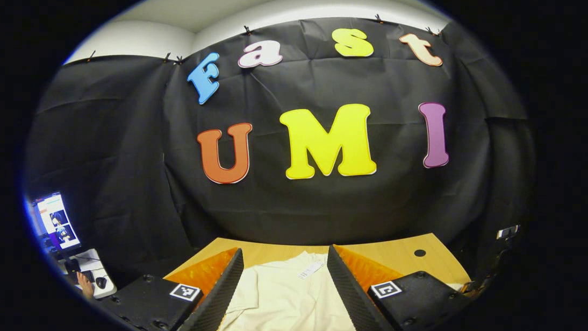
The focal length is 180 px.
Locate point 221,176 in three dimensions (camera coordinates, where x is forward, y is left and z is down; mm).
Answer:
(738, 331, 52)

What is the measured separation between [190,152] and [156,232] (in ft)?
1.89

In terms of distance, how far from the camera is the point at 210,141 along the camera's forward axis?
0.75 m

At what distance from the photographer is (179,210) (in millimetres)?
810

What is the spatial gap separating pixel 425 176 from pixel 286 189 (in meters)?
0.55

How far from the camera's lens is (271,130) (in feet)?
2.17

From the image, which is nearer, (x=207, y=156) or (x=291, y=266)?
(x=291, y=266)

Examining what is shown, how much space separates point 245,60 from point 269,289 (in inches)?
41.83

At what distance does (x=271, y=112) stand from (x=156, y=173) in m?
0.73

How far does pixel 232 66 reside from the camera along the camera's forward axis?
693mm

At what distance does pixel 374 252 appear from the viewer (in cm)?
52.9

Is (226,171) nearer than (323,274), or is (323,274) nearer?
(323,274)

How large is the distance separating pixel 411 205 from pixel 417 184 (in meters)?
0.10

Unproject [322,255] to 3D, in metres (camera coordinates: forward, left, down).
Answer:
(0.564, -0.113, 0.386)

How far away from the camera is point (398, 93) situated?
0.53 m

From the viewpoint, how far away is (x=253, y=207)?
2.345ft

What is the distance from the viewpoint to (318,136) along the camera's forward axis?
0.61 meters

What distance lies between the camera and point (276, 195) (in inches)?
26.77

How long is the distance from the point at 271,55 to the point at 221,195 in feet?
2.59

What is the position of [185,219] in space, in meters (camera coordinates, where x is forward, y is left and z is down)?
(0.824, 0.641, 0.353)

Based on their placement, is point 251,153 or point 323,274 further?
point 251,153
